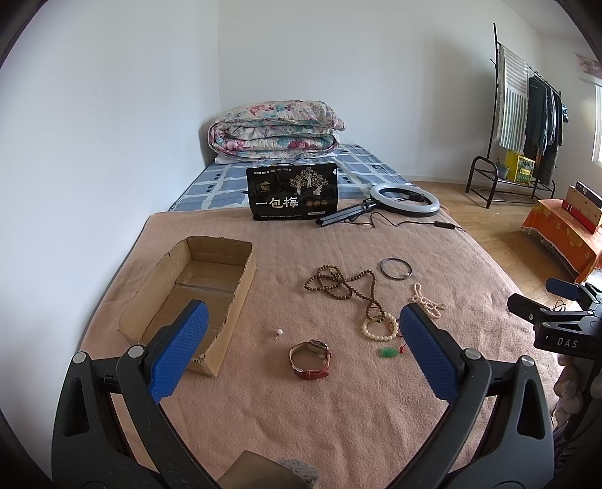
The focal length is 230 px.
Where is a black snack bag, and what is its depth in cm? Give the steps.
Location: (281, 190)
Opposite edges: (248, 193), (337, 190)
Span in the image = √((337 − 248)² + (193 − 190)²) = 89 px
Actual span ≈ 23.5 cm
Distance from the camera = focal length × actual span / span in the image = 230 × 23.5 / 89 = 60.7 cm
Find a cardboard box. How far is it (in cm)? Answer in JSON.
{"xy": [212, 270], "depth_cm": 45.4}
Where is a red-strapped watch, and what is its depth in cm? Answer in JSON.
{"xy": [312, 345], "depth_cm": 30.6}
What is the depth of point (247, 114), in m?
1.055
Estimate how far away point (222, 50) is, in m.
1.180
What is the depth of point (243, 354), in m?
0.309
